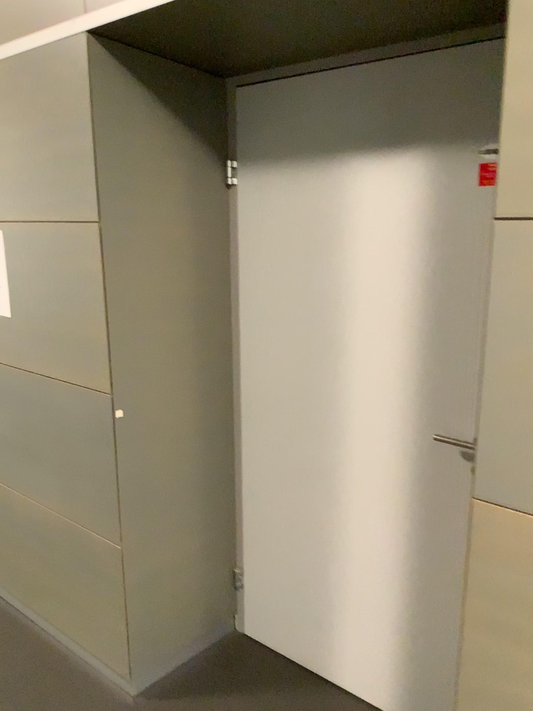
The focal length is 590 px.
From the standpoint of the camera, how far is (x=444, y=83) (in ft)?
4.86

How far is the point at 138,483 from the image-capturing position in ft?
6.30

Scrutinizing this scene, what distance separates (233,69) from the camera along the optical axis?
5.90ft

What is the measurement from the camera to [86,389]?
187 centimetres

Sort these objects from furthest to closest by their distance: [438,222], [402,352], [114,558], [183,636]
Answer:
[183,636], [114,558], [402,352], [438,222]

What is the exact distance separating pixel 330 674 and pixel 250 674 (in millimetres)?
291

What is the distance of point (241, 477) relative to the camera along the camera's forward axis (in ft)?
7.20

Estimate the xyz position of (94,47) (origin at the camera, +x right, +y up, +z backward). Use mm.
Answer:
(-459, 806, -1585)

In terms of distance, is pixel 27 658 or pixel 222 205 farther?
pixel 27 658

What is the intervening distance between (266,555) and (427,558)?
2.15 ft

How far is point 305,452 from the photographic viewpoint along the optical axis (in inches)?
77.8

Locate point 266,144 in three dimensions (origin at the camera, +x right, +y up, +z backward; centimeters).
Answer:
(0, 64, -186)

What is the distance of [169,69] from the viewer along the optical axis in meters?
1.72

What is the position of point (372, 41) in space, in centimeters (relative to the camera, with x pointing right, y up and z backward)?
(28, 81, -156)

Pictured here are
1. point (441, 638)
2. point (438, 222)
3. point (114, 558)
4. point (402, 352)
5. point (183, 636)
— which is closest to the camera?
point (438, 222)

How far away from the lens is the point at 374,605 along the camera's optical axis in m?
1.90

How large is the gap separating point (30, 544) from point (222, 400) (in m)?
1.00

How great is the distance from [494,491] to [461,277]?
2.13 ft

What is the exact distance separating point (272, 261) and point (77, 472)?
0.97 meters

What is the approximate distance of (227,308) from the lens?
206 cm

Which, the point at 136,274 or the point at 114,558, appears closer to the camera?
the point at 136,274

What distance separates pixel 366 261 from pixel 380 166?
0.86 ft

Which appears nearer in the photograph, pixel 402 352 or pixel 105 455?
pixel 402 352
